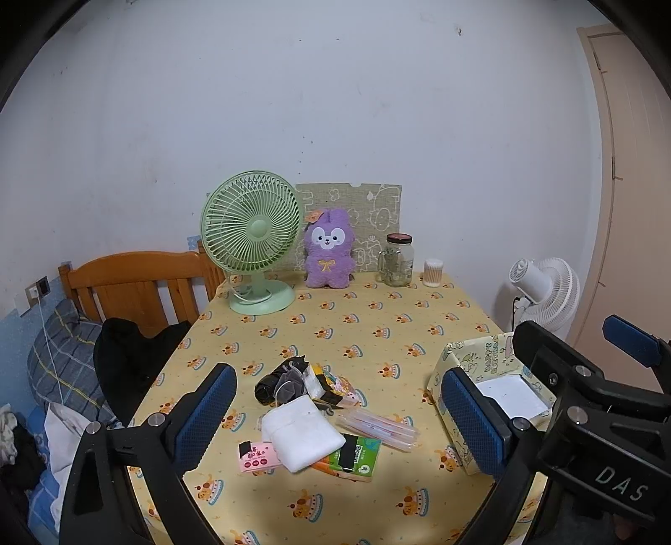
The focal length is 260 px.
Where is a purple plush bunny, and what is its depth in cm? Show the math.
Pixel: (329, 237)
Edges: (328, 210), (330, 287)
Apparent size = √((330 - 328)² + (287 - 210)²) = 77 px
Actual size ≈ 22.1 cm
Depth = focal length × actual size / apparent size = 260 × 22.1 / 77 = 74.6 cm
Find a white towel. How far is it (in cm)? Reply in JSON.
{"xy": [299, 432], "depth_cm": 25.8}
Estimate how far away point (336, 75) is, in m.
0.551
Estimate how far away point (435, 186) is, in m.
0.710
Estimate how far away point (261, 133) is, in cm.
61.7
